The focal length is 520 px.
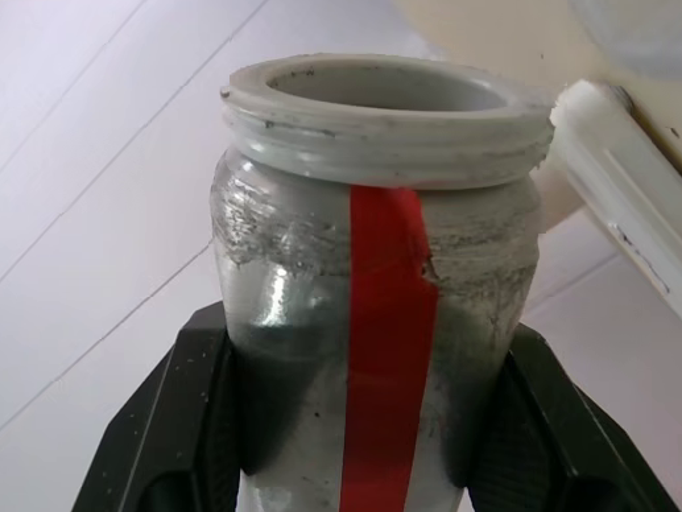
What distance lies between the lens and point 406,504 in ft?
0.254

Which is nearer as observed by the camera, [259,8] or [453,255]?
[453,255]

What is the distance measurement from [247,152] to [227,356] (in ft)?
0.097

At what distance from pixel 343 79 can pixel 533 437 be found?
5.6cm

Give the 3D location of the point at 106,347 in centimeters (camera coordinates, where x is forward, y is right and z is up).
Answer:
(77.9, -36.2, -14.1)

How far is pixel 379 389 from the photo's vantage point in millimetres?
66

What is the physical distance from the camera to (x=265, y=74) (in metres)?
0.073

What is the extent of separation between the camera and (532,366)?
0.074 metres

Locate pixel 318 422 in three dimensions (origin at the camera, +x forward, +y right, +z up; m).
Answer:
(0.069, -0.003, -0.022)

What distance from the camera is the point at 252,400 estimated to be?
7.4 cm

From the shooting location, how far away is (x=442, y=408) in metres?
0.069

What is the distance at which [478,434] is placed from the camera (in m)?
0.078

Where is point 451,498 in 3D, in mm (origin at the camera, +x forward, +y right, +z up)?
(83, 18, -39)

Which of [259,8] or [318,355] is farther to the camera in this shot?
[259,8]

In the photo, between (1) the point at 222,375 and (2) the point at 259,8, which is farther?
(2) the point at 259,8

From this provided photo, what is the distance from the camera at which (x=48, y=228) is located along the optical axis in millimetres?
892

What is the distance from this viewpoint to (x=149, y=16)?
0.878 m

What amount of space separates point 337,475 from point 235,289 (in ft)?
0.100

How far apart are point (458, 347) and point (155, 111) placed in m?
0.865
